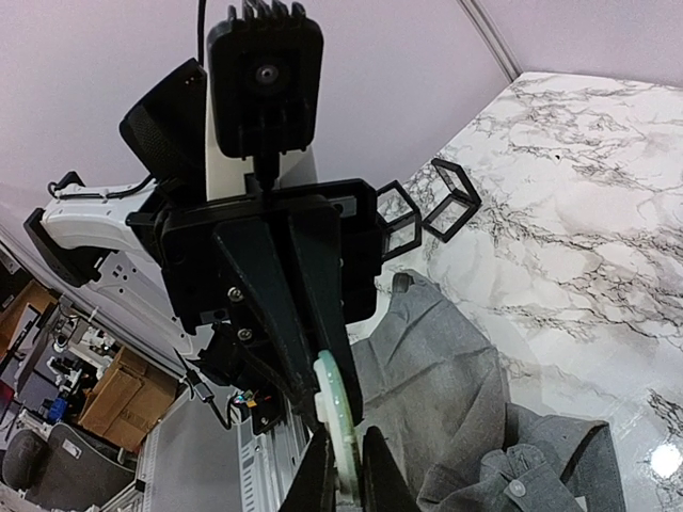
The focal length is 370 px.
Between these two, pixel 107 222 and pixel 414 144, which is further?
pixel 414 144

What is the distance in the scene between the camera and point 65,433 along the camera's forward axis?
118.7 centimetres

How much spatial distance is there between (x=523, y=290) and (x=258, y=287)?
326 mm

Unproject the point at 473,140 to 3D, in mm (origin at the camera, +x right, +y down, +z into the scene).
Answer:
(235, -207, 609)

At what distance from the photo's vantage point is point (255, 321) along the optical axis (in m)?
0.138

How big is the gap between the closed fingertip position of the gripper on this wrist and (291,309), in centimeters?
4.4

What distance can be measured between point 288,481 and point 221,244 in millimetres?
420

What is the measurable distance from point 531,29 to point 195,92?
63.6 centimetres

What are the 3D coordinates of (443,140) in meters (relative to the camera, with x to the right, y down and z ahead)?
(0.207, -0.237, 0.712)

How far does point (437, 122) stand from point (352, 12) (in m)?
0.276

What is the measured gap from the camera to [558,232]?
14.35 inches

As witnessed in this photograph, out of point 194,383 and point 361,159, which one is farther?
point 361,159

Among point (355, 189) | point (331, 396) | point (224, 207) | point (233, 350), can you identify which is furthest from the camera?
point (233, 350)

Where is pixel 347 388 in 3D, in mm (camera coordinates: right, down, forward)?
(1, 37, 97)

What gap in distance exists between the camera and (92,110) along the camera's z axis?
0.508m

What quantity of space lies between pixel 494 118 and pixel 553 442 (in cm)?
57.0

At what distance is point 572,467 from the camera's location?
205 millimetres

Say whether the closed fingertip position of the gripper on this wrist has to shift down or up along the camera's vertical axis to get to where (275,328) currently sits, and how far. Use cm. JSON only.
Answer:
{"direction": "up", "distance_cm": 3.1}

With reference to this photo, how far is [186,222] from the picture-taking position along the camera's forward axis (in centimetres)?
13.3

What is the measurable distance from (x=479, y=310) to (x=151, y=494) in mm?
775

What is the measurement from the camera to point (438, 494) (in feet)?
0.661

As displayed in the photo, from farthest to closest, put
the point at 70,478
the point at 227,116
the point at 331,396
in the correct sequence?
the point at 70,478 → the point at 227,116 → the point at 331,396

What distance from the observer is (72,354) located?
2803mm

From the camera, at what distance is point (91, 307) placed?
66.3cm

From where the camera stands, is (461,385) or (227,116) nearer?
(227,116)

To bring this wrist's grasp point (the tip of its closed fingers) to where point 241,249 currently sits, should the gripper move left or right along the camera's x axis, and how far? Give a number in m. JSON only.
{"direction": "left", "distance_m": 0.037}

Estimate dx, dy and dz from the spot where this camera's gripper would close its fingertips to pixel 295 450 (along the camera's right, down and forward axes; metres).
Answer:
(-0.067, 0.215, 0.354)
